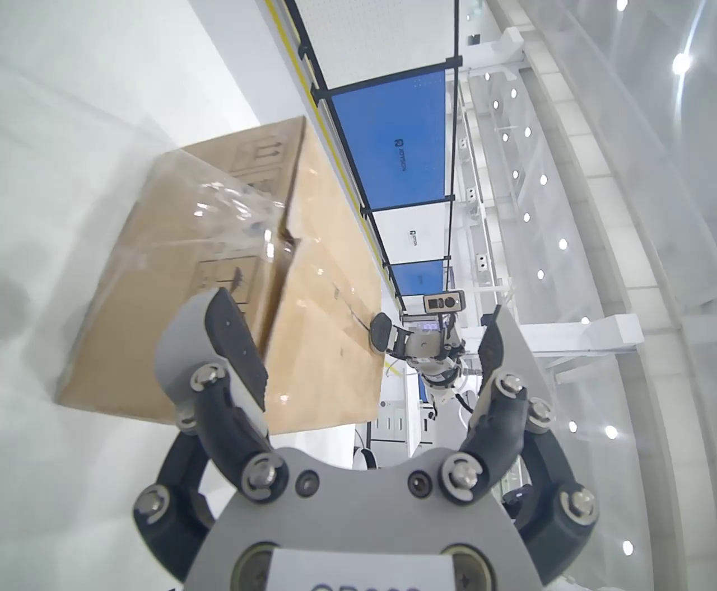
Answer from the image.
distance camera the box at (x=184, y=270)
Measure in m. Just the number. 0.18
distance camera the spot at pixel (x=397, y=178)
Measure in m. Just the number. 2.85
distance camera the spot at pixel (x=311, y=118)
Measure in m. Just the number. 2.01
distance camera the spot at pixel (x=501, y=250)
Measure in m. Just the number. 6.14
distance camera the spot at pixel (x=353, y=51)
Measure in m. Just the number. 1.81
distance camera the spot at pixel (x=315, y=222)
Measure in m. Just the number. 0.22
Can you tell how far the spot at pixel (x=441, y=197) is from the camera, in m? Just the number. 3.04
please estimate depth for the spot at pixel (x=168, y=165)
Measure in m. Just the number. 0.24
